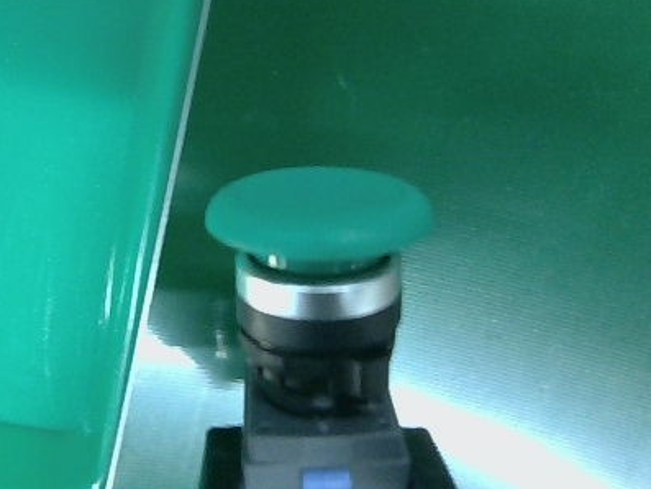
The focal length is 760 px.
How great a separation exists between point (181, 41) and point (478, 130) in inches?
3.38

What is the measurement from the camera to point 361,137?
17.7 cm

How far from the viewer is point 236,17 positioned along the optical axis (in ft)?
0.55

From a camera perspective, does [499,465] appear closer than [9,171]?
Yes

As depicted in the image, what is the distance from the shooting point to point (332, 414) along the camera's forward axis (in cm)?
13.9

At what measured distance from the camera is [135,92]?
9.33 inches

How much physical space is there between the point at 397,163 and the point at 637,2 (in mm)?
64

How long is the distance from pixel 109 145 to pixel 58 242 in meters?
0.04

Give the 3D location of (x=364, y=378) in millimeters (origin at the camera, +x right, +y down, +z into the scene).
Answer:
(7, 24, 139)

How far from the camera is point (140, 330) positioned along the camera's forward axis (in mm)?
185

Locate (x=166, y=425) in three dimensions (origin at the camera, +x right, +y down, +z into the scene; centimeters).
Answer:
(-4.0, 4.5, 19.2)

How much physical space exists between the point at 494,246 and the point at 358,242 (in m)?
0.06

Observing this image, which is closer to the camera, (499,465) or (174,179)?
(174,179)

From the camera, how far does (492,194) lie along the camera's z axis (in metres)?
0.18

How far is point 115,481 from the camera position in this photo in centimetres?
19.5

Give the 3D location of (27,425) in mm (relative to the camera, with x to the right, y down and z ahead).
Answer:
(-104, 63, 262)

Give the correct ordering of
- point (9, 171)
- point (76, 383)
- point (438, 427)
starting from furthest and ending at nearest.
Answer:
point (76, 383)
point (9, 171)
point (438, 427)

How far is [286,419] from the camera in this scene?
13.9cm

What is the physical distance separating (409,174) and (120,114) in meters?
0.11

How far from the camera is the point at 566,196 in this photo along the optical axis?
0.18 m

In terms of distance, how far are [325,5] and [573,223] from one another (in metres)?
0.08

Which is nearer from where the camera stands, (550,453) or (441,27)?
(441,27)

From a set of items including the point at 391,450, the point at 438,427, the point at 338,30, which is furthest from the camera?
the point at 438,427
